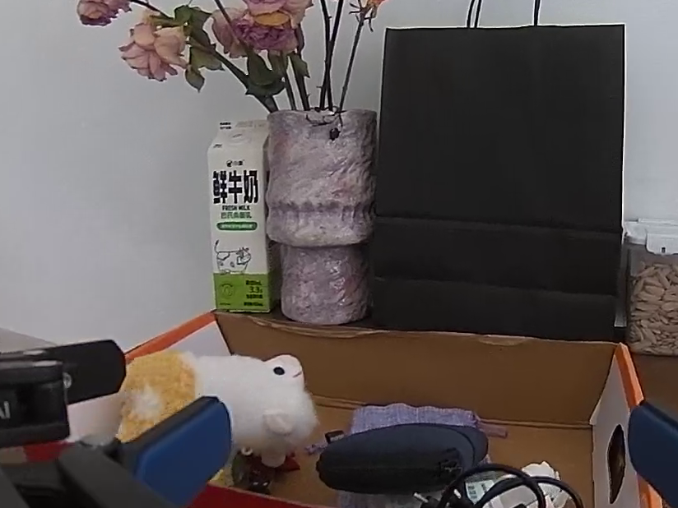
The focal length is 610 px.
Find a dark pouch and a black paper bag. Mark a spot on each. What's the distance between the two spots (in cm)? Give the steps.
Dark pouch: pixel (394, 460), depth ≈ 27.0 cm
Black paper bag: pixel (501, 167), depth ≈ 60.1 cm
Difference in the image plane ≈ 20.2 cm
Depth difference = 60.1 − 27.0 = 33.1 cm
Total distance = √(difference in the image plane² + depth difference²) = √(20.2² + 33.1²) = 38.8 cm
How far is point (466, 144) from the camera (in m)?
0.61
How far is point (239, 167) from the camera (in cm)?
69.8
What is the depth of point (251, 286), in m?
0.72
